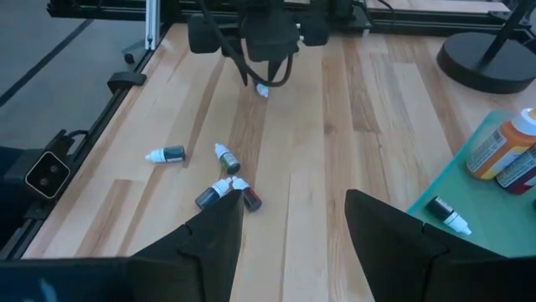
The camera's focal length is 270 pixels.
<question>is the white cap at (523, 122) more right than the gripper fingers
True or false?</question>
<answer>true</answer>
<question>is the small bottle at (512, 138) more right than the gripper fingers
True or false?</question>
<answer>true</answer>
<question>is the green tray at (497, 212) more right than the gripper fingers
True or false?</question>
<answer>true</answer>
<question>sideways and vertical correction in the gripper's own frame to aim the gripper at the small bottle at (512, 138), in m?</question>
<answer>right: 0.251m; down: 0.032m</answer>
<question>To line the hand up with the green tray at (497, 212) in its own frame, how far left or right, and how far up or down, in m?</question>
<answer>right: 0.257m; down: 0.120m</answer>
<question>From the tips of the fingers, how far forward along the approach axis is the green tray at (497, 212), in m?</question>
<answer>0.175m</answer>
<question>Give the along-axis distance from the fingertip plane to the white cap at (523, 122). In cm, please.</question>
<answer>17.6cm</answer>
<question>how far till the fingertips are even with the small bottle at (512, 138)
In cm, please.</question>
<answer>18.1cm</answer>
